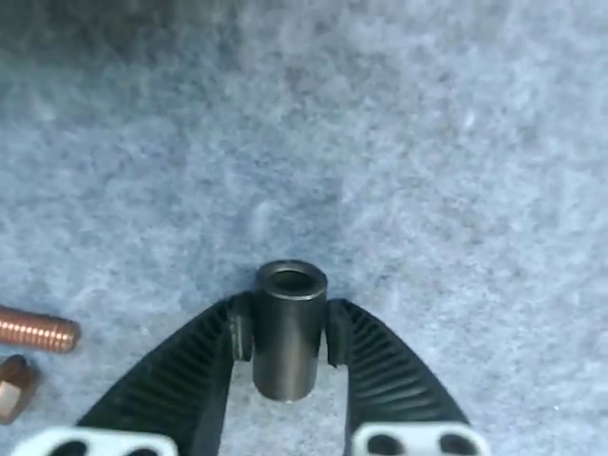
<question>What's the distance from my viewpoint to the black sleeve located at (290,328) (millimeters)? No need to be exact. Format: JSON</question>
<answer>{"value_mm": 107}</answer>
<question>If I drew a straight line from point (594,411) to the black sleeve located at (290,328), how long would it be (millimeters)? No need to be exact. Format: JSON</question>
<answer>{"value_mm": 107}</answer>
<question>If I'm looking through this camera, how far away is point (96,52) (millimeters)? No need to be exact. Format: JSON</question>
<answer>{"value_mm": 91}</answer>
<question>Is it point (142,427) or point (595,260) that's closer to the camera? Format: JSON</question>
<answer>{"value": "point (142,427)"}</answer>
